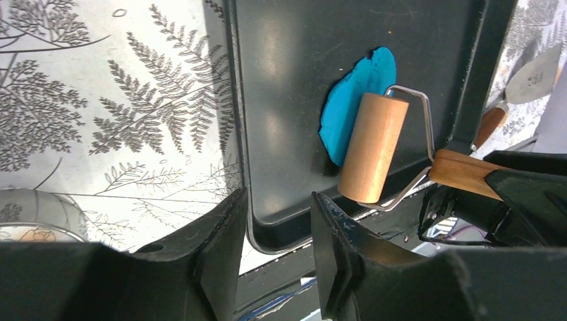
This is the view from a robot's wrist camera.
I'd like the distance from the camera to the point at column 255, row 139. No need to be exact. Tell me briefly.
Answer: 224 millimetres.
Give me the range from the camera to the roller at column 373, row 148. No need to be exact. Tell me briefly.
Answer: Roughly 251 millimetres from the viewpoint.
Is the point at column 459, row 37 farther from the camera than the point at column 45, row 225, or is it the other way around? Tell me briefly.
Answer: The point at column 459, row 37 is more distant.
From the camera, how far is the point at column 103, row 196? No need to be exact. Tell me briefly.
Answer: 178 millimetres, roughly.
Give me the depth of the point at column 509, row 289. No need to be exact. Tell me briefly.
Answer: It's about 31 millimetres away.
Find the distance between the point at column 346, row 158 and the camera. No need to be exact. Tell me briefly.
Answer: Approximately 271 millimetres.
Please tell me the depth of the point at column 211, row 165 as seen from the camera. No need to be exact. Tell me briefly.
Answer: Looks like 212 millimetres.
